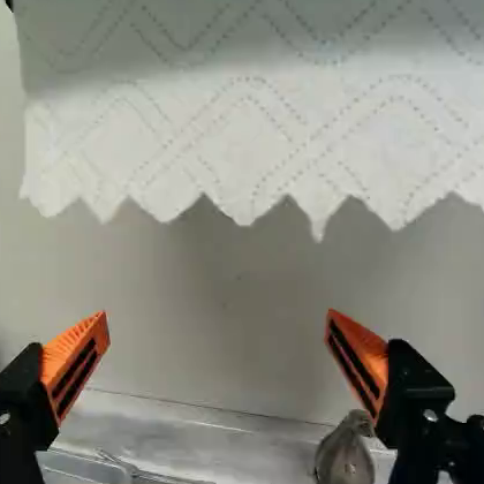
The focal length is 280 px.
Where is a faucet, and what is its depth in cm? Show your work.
Location: (343, 462)
Edge pixels: (315, 464), (372, 464)
Size in the image = 372 − 315 = 57 px
Real size ≈ 4.5 cm
Distance from the camera = focal length × real size / size in the image = 280 × 4.5 / 57 = 22.1 cm
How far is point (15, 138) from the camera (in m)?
0.310
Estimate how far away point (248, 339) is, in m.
0.334
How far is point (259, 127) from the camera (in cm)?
8.1
